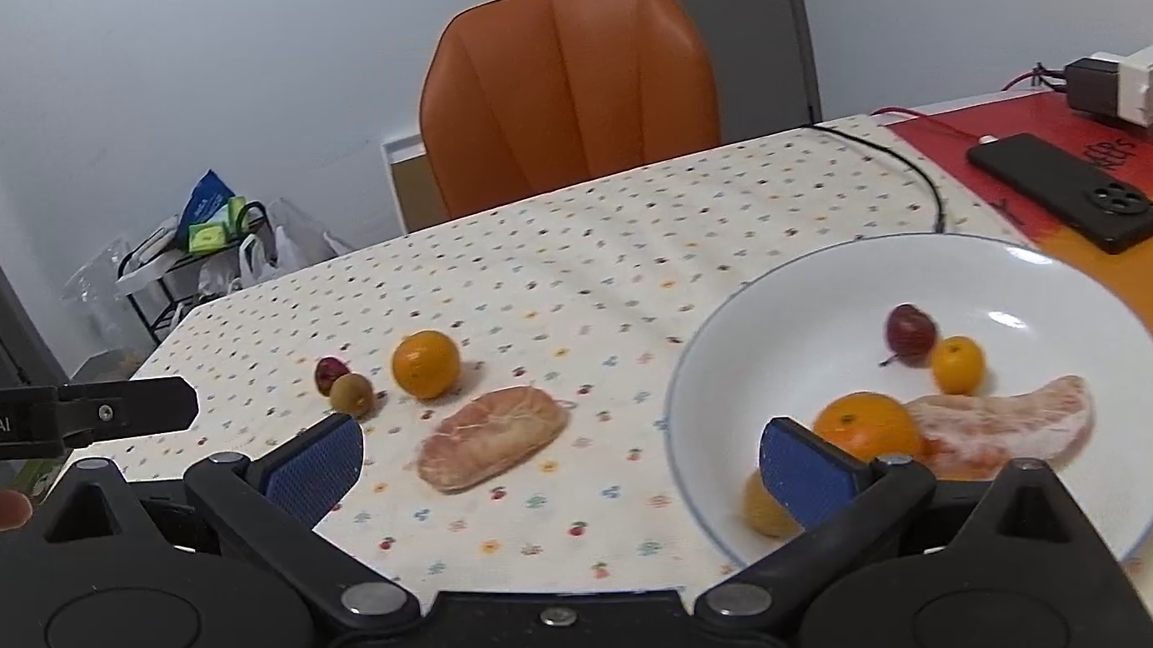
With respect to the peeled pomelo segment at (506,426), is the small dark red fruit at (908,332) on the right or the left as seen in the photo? right
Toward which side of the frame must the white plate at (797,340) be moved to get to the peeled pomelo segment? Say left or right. left
